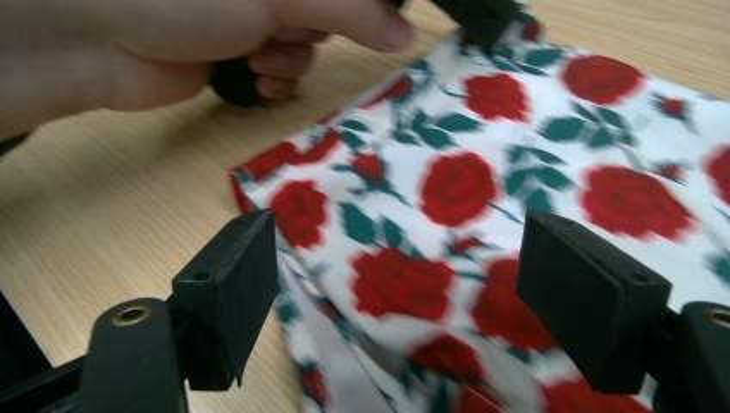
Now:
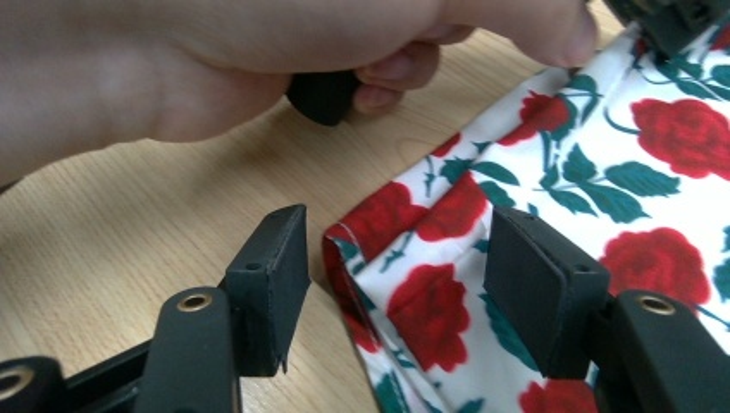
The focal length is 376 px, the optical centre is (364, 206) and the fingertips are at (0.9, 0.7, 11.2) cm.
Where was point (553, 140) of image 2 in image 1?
[397, 103]
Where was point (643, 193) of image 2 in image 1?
[453, 130]
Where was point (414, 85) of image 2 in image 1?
[294, 74]
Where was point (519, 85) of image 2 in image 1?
[390, 74]
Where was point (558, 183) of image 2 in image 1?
[401, 130]
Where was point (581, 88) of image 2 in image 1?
[419, 68]
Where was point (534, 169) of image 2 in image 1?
[386, 125]
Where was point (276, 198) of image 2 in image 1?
[208, 164]
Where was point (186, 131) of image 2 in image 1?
[126, 102]
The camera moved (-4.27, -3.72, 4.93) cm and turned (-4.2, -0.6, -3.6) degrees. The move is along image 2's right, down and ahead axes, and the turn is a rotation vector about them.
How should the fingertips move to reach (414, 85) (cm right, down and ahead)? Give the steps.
Match in image 1: (294, 74)
Lens distortion: small
Corrected for the turn = (294, 74) rotated by (4.2, 0.6, 3.6) degrees = (306, 38)
Disparity in x = 306 − 414 = -108 px
Pixels from centre = 306 − 364 = -58 px
Depth = (focal length × move right − pixels from centre × move ahead) ÷ disparity = (376 × (-4.27) − (-58) × 4.93) ÷ (-108) = (-1605.52 − (-285.94)) ÷ (-108) = -1319.58 ÷ (-108) = 12.2 cm
Right of the camera = (x − centre x) × depth ÷ focal length = (414 − 364) × 12.2 ÷ 376 = 1.6 cm
Down from the camera = (y − centre y) × depth ÷ focal length = (85 − 206) × 12.2 ÷ 376 = -3.9 cm
From the fingertips = (right, down, depth) − fingertips = (1.6, -3.9, 12.2) − (0.9, 0.7, 11.2) = (0.7, -4.6, 1.0) cm
Would closing now pinch that exact spot? no
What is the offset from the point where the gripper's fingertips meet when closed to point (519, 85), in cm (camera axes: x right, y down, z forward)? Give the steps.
Match in image 1: (390, 74)
Lens distortion: small
Corrected for the turn = (390, 74) rotated by (4.2, 0.6, 3.6) degrees = (404, 44)
Disparity in x = 404 − 519 = -115 px
Pixels from centre = 404 − 364 = 40 px
Depth = (focal length × move right − pixels from centre × move ahead) ÷ disparity = (376 × (-4.27) − 40 × 4.93) ÷ (-115) = (-1605.52 − 197.2) ÷ (-115) = -1802.72 ÷ (-115) = 15.7 cm
Right of the camera = (x − centre x) × depth ÷ focal length = (519 − 364) × 15.7 ÷ 376 = 6.5 cm
Down from the camera = (y − centre y) × depth ÷ focal length = (85 − 206) × 15.7 ÷ 376 = -5.1 cm
From the fingertips = (right, down, depth) − fingertips = (6.5, -5.1, 15.7) − (0.9, 0.7, 11.2) = (5.6, -5.8, 4.5) cm
Would closing now pinch that exact spot? no
